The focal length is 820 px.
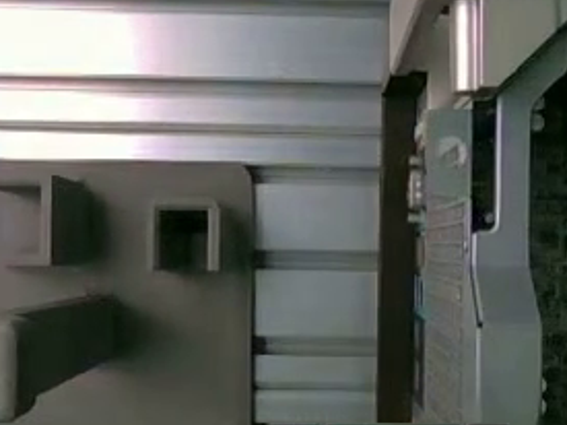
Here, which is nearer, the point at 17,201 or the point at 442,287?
the point at 442,287

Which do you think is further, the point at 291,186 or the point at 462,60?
the point at 291,186

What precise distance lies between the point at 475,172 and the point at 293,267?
167mm

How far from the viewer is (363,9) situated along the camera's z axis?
1.262 ft

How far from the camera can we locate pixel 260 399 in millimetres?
380

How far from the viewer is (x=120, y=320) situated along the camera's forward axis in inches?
14.93

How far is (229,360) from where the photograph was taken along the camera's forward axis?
37.7cm

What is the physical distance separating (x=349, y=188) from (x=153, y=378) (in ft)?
0.410

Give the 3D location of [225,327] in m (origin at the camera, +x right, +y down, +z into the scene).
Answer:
(-0.026, 0.052, 0.377)

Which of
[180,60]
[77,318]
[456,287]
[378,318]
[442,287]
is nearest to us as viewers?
[456,287]

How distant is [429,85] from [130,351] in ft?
0.589

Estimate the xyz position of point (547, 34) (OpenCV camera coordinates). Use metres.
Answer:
(0.070, -0.048, 0.214)

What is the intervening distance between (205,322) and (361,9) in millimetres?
163

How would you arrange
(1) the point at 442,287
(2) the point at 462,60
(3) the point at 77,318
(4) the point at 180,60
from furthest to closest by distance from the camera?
(4) the point at 180,60
(3) the point at 77,318
(1) the point at 442,287
(2) the point at 462,60

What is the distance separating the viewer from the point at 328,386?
0.379 m

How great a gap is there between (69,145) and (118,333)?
9.1 cm

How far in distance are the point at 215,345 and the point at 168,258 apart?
0.051m

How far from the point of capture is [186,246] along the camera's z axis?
0.370 metres

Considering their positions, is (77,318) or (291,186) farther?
(291,186)

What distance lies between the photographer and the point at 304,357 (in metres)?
0.379

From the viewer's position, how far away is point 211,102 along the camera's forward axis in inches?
15.24

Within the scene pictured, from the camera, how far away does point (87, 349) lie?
34.0 centimetres

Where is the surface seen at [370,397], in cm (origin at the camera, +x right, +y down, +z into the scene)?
(4.0, 8.6, 37.8)
